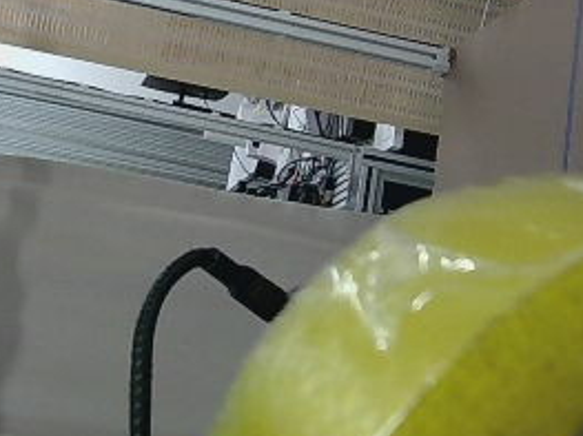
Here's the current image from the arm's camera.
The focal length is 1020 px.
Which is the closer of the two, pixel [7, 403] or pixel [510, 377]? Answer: Pixel [510, 377]
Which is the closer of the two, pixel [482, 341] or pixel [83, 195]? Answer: Pixel [482, 341]
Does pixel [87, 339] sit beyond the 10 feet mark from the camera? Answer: No
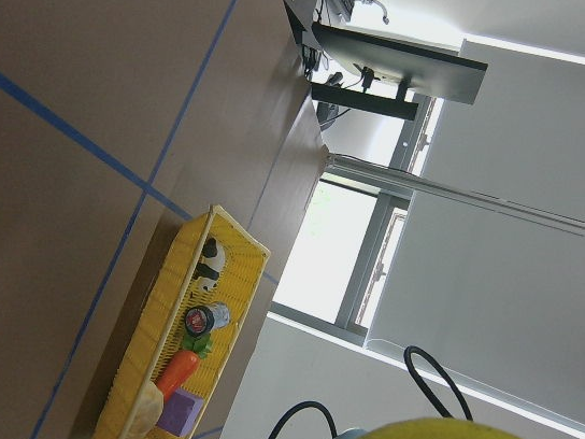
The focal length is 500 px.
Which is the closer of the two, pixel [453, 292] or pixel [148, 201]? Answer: Pixel [148, 201]
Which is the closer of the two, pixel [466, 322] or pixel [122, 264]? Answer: Pixel [122, 264]
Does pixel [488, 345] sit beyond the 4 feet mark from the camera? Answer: Yes
